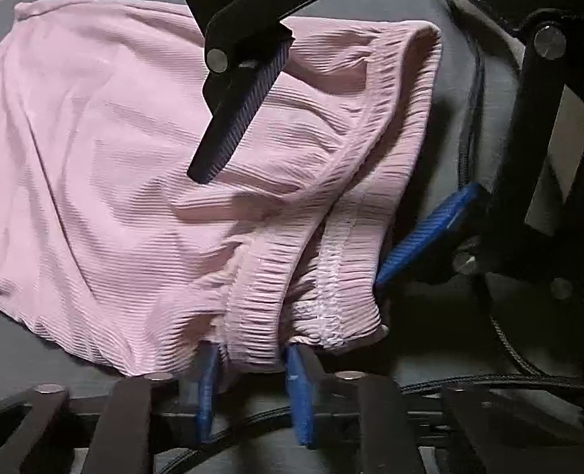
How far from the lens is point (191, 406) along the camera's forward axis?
96mm

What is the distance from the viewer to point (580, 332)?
15.7cm

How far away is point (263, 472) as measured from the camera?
16.9 centimetres

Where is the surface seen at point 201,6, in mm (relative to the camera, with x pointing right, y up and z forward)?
(-24, 65, 132)

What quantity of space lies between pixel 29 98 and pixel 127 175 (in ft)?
0.56

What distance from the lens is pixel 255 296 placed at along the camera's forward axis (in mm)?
157

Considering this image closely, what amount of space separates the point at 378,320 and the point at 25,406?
11.0 centimetres

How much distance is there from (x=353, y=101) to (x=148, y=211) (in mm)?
105

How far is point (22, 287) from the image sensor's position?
0.24 metres

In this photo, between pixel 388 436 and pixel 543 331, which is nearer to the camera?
pixel 388 436

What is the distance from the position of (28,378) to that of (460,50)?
27.1 cm

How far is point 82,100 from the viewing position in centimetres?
31.5

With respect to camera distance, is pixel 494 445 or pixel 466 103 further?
pixel 466 103

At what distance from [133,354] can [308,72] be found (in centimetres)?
14.7

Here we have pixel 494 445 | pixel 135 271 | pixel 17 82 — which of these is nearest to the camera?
pixel 494 445

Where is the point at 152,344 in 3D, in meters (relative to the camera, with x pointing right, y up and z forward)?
(-0.052, -0.040, 0.186)

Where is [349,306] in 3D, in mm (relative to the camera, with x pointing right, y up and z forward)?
(18, -22, 160)

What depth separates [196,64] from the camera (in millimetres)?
292

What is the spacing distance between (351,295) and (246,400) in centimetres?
6.1

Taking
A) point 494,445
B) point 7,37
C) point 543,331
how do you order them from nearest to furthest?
point 494,445 < point 543,331 < point 7,37

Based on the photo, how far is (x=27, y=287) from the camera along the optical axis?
0.788 feet

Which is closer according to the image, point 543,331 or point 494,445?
point 494,445

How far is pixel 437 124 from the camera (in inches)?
8.74
